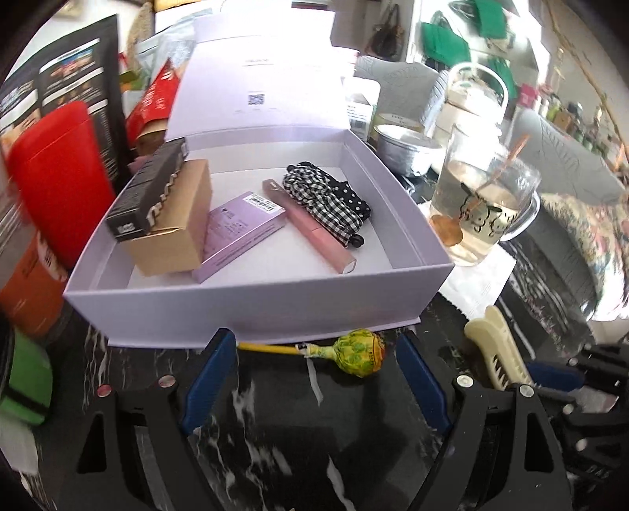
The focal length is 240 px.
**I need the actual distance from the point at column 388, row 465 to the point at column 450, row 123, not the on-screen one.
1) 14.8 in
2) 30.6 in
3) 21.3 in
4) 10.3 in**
1

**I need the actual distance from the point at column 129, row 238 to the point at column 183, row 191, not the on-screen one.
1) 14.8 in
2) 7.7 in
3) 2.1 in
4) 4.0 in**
3

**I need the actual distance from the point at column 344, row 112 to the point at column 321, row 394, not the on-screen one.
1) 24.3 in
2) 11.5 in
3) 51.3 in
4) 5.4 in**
2

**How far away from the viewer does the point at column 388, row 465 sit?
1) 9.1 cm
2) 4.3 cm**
1

